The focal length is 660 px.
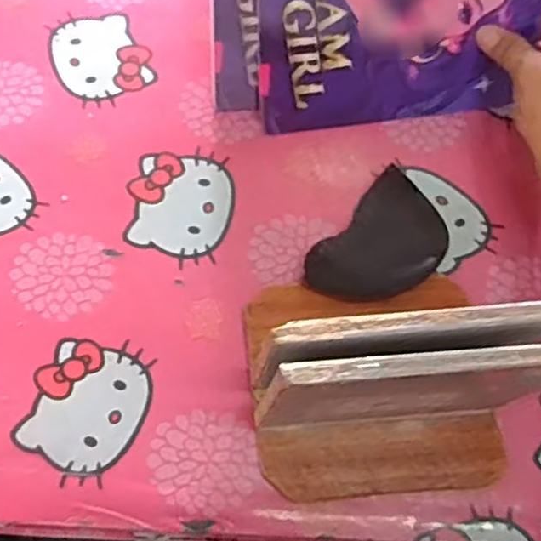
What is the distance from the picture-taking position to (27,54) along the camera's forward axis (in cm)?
49.5

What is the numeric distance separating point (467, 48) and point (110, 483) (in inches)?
15.26

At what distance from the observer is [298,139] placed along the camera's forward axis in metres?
0.495

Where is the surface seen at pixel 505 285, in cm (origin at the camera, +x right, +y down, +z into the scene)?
(15.8, 1.0, 46.6)

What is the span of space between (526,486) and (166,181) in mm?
305

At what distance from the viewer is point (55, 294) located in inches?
16.65

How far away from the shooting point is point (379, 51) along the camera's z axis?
18.92 inches

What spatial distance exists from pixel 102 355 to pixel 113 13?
284 mm

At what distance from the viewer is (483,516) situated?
0.402 meters

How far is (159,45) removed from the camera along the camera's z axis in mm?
510

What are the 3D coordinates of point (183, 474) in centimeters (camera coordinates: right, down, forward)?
(-5.3, 12.3, 39.0)

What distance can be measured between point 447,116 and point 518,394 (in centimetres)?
21.0

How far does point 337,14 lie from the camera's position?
46.1 centimetres

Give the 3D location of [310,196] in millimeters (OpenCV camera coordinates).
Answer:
(27, -53, 478)

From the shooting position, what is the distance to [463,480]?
407mm

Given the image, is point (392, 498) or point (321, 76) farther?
point (321, 76)

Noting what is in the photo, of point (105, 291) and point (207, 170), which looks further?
point (207, 170)

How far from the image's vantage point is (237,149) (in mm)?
483

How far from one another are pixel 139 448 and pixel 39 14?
1.152ft

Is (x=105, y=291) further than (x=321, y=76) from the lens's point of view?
No

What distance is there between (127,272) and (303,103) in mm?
181
